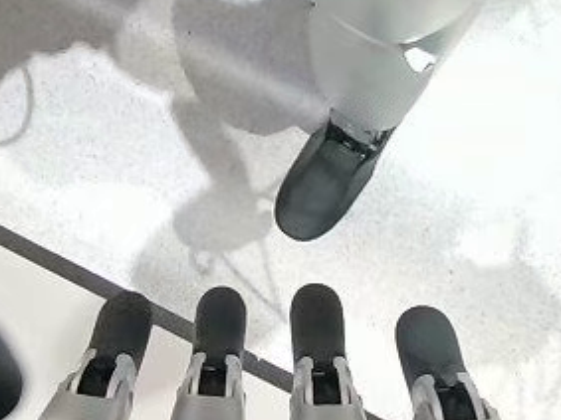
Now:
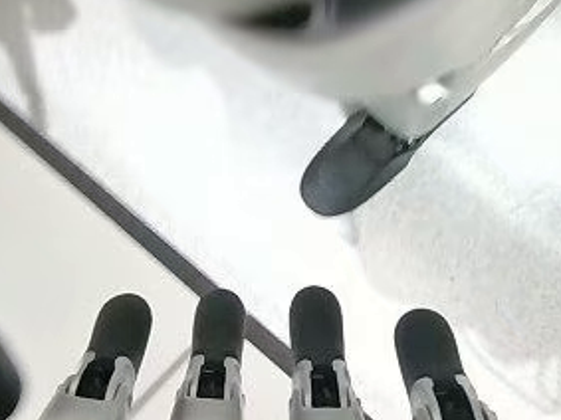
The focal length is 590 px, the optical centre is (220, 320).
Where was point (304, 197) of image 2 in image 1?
[280, 223]
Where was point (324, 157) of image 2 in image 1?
[292, 180]
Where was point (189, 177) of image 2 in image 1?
[170, 237]
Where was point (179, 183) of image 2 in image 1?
[161, 245]
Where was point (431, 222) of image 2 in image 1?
[415, 221]
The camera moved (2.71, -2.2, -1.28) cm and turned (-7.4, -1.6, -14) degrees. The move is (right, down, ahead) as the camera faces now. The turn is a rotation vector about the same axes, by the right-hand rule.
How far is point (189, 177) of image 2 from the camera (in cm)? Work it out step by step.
Match in image 1: (170, 237)
Lens distortion: small
Corrected for the turn = (170, 237) rotated by (7.4, 1.6, 14) degrees = (217, 150)
Parallax in x = 217 - 189 = 28 px
Pixels from centre = 217 - 220 = -3 px
Depth = (focal length · move right - pixels from centre · move ahead) / parallax = (590 · 2.71 - (-3) · (-1.28)) / 28 = (1598.9 - 3.84) / 28 = 1595.06 / 28 = 57.0 cm
